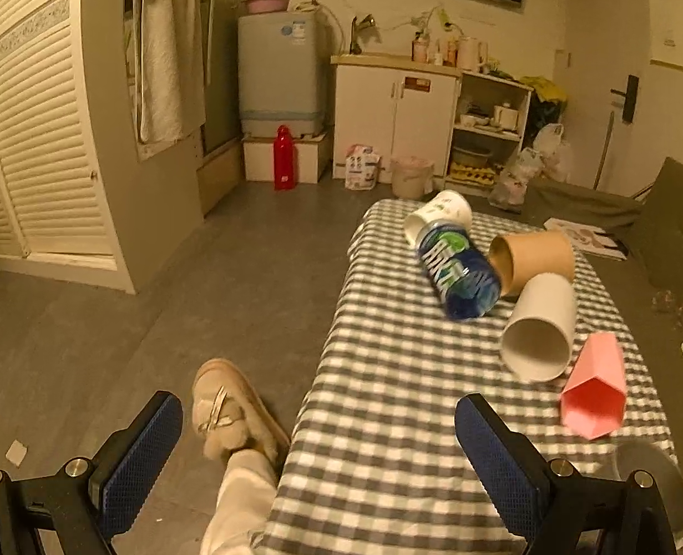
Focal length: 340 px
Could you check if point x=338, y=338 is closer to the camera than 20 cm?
no
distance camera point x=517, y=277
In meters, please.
I'd estimate 0.343 m.
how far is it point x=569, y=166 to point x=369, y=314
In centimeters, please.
Just about 208.4 cm.
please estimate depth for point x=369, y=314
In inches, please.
I'd say 13.5 in.
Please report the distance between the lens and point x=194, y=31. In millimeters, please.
Point x=194, y=31 sits about 1059 mm away.
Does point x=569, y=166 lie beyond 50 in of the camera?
yes
